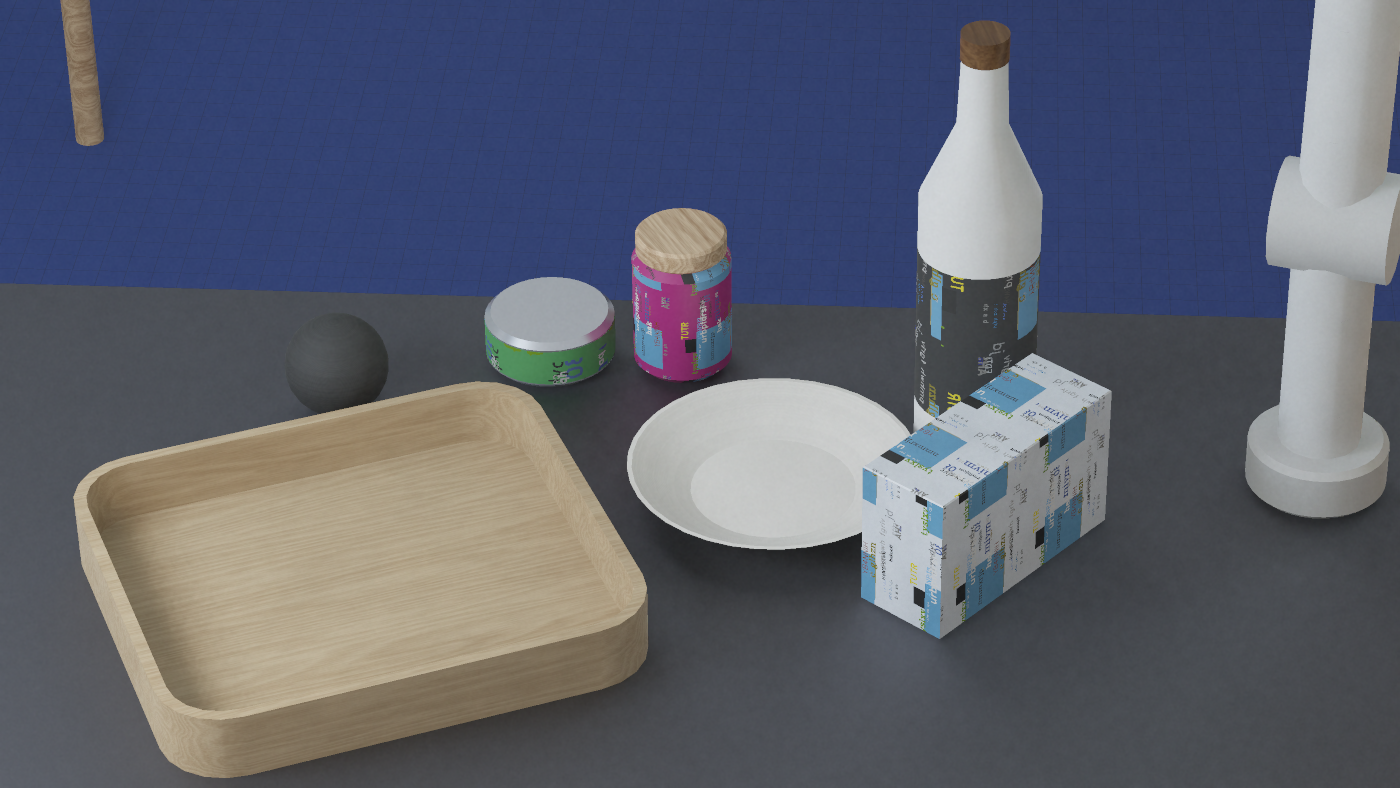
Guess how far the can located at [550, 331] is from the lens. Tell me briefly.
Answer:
The can located at [550, 331] lies at roughly 2.76 m from the camera.
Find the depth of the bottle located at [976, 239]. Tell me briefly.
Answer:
Measured from the camera, the bottle located at [976, 239] is 2.58 m away.
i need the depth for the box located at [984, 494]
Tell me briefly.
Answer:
Measured from the camera, the box located at [984, 494] is 2.52 m away.
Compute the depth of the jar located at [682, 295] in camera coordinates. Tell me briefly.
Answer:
The z-distance from the camera to the jar located at [682, 295] is 2.73 m.
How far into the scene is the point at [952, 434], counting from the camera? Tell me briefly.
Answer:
Measured from the camera, the point at [952, 434] is 2.55 m away.
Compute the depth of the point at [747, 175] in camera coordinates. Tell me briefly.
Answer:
In camera coordinates, the point at [747, 175] has a depth of 4.17 m.
